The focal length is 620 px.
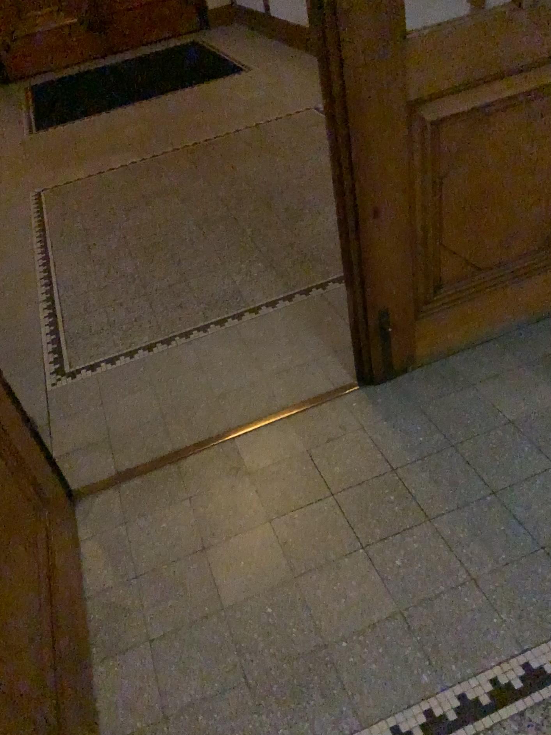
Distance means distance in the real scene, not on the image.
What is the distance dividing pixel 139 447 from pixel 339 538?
790mm

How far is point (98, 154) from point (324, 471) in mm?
3807

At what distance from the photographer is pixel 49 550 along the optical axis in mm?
1528

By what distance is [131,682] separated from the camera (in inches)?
58.9

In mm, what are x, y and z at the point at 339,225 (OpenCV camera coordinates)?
(182, -407, 1768)

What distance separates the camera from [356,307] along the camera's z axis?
196cm

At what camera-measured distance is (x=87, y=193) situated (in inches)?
163

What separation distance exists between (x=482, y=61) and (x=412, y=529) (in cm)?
126

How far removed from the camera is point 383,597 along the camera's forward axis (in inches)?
61.0

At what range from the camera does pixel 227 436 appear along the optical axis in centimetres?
210

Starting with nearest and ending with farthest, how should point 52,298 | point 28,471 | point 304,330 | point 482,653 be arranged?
point 482,653
point 28,471
point 304,330
point 52,298

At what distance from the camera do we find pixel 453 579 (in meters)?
1.56

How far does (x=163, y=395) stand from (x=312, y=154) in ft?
7.52

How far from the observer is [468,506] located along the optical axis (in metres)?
1.71

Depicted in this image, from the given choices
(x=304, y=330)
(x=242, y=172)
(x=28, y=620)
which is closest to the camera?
(x=28, y=620)

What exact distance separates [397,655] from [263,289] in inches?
68.1

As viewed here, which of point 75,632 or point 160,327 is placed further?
point 160,327

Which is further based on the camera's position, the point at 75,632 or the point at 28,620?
the point at 75,632

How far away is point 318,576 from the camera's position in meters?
1.63

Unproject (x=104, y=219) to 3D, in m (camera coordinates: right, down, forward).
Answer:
(-1.03, -0.90, 3.73)

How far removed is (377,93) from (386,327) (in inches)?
29.2

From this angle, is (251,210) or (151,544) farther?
(251,210)

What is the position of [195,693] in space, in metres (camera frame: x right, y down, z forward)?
(-0.19, 0.76, 1.45)
